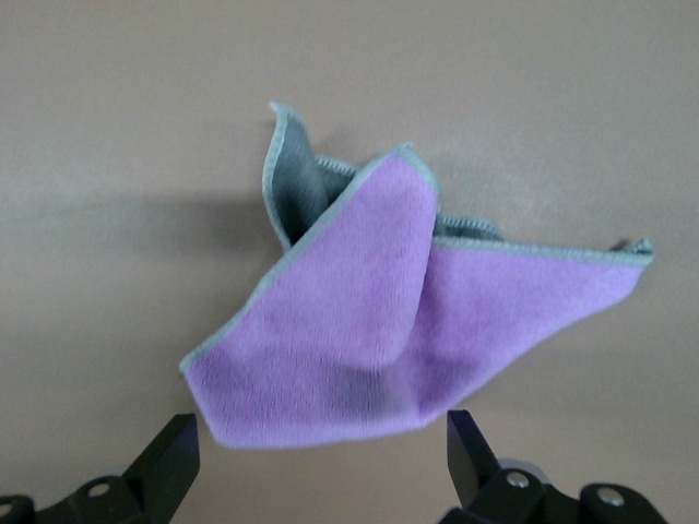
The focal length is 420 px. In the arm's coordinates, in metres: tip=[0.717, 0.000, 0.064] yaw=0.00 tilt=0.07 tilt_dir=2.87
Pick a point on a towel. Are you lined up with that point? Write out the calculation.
Towel: at (394, 305)
Where the gripper would land: (334, 379)
Offset right in the picture: about 0.028 m
Offset up in the picture: about 0.038 m
Picture right, in the arm's axes = (cos(yaw), sin(yaw)) = (cos(0.00), sin(0.00)) = (1.000, 0.000)
Picture up, in the arm's axes = (-sin(yaw), cos(yaw)) = (0.000, 1.000)
Move = offset right * picture right + offset up * picture up = 0.028 * (1.000, 0.000) + 0.038 * (0.000, 1.000) = (0.028, 0.038) m
New position = tip + move = (0.717, 0.000) + (0.028, 0.038) = (0.745, 0.038) m
Length of the move = sqrt(0.028^2 + 0.038^2) = 0.047 m
Lined up (within 0.02 m)? 0.047 >= 0.02, so no
